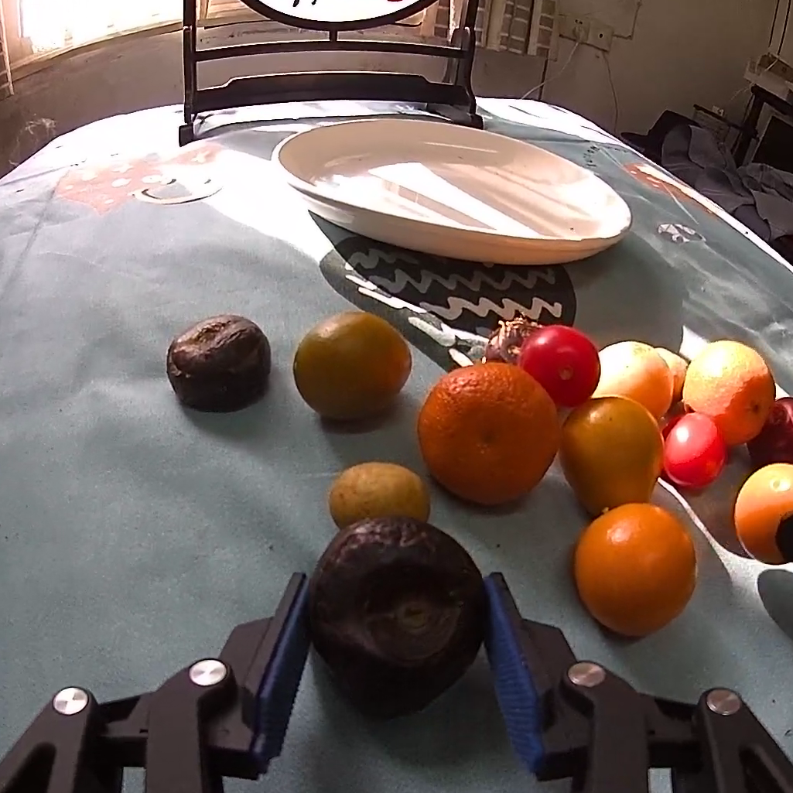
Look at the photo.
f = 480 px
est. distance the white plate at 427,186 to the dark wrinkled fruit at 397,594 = 12.6 in
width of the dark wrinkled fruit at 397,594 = 1.7 in
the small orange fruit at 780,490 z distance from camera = 4.8 in
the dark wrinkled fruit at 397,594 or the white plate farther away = the white plate
